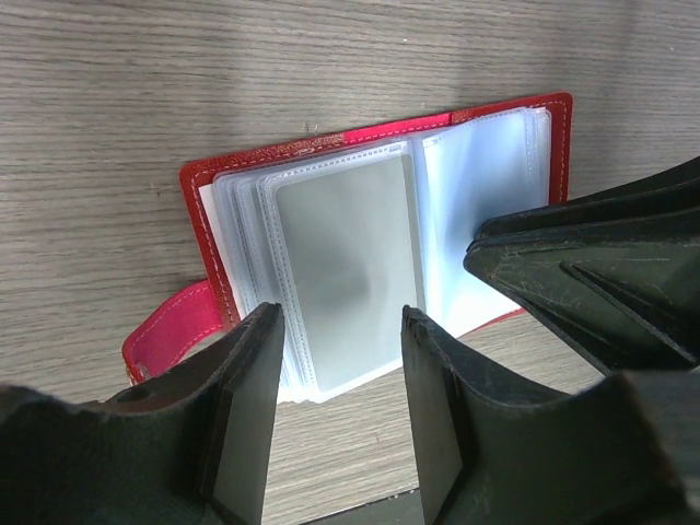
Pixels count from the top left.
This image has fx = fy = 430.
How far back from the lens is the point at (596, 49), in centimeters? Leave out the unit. 18.3
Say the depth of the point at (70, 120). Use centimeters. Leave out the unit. 12.5
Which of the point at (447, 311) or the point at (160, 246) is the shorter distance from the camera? point at (160, 246)
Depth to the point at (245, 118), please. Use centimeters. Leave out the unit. 14.2
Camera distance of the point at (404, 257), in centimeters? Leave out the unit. 16.9
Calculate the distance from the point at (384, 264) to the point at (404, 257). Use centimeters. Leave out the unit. 0.9
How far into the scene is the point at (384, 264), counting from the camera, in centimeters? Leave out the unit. 16.5
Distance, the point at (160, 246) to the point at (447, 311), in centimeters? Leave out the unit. 12.1
